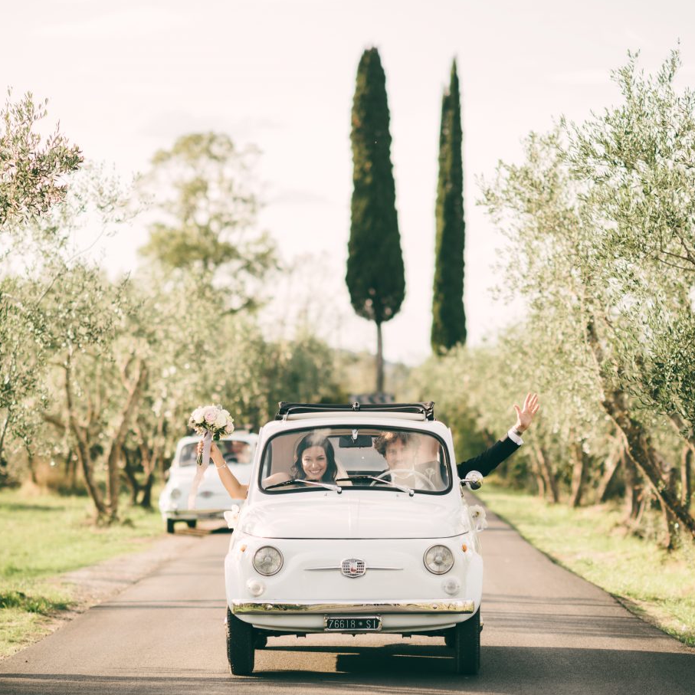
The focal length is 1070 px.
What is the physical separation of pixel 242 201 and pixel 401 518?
48.0m

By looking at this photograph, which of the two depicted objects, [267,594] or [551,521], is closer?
[267,594]

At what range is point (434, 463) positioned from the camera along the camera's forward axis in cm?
894

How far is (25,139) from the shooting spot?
34.7 ft

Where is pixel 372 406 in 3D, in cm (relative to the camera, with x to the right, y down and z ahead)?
(23, 54, 981)

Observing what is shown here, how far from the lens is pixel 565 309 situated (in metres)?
13.8

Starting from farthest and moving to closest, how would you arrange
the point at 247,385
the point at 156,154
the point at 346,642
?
the point at 156,154 > the point at 247,385 > the point at 346,642

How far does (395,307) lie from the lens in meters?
49.3

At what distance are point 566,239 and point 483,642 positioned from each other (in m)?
6.02

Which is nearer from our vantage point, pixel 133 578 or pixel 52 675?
pixel 52 675

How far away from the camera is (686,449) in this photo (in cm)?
2082

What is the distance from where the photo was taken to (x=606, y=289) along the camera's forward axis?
12057mm

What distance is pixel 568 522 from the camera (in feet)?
94.7

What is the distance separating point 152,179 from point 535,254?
42302 millimetres

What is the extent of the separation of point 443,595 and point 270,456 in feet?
6.73

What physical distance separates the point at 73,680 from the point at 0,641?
2371 mm

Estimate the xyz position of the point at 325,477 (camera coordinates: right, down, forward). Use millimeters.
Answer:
(-184, 1078, 8898)

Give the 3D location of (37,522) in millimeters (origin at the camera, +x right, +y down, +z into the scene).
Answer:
(-8680, 4898, 30162)

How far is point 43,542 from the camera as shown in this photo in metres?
24.0

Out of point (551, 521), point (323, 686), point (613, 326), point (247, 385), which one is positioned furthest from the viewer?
point (247, 385)

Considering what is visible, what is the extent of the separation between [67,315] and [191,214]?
4068cm

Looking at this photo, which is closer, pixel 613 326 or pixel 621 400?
pixel 613 326

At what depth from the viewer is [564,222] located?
13.9 m
